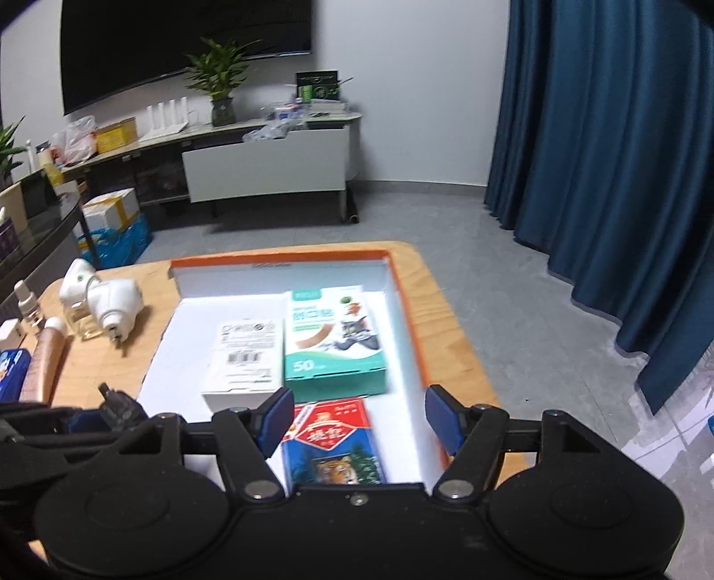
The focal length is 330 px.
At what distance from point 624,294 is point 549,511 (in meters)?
1.136

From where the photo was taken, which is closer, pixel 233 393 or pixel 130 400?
pixel 130 400

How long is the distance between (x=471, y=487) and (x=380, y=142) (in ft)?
5.444

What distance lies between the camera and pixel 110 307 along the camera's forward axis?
25.5 cm

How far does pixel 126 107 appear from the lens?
111.6 cm

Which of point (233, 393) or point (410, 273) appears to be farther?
point (410, 273)

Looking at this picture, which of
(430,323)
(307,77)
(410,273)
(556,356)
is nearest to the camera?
(430,323)

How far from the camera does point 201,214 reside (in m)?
1.429

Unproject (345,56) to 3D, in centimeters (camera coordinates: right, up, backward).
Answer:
(-7.0, 116.1, -116.3)

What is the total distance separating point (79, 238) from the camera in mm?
712

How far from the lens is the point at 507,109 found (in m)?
1.169

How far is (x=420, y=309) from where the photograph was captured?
1.067ft

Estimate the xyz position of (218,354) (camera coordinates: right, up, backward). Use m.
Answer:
(-0.107, -0.030, -0.233)

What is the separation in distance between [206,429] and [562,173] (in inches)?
53.53

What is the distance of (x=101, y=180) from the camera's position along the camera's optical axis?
42.03 inches

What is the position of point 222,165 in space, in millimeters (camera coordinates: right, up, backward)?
(-495, 532, -1031)

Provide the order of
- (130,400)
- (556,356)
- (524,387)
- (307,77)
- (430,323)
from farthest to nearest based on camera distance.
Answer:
(307,77), (556,356), (524,387), (430,323), (130,400)

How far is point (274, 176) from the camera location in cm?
109.5

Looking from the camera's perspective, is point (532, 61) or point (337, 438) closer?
point (337, 438)

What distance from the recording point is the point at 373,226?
134.1 centimetres

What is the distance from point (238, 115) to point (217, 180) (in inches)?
19.96

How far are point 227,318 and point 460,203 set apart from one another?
5.093 ft

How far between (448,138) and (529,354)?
1182 mm
